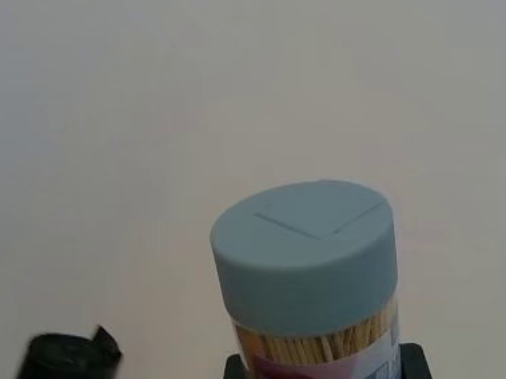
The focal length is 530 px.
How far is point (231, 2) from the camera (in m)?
0.368
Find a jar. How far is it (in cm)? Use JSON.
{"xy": [306, 251], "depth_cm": 11.3}
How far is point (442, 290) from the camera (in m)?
0.369
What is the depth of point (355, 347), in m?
0.121
